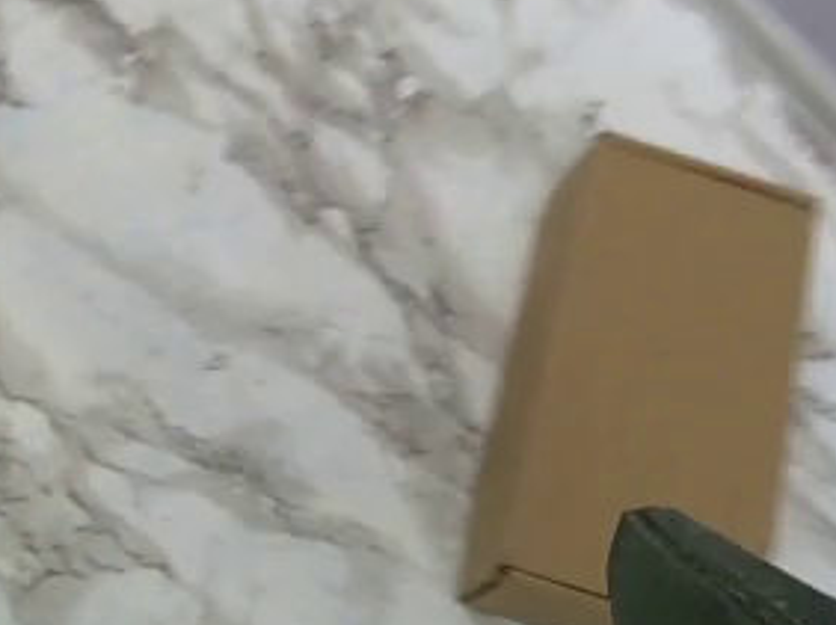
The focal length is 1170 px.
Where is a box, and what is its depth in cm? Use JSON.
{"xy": [647, 395], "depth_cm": 40.9}
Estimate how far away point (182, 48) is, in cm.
49.0
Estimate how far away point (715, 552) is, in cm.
12.3
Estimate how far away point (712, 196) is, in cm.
44.2
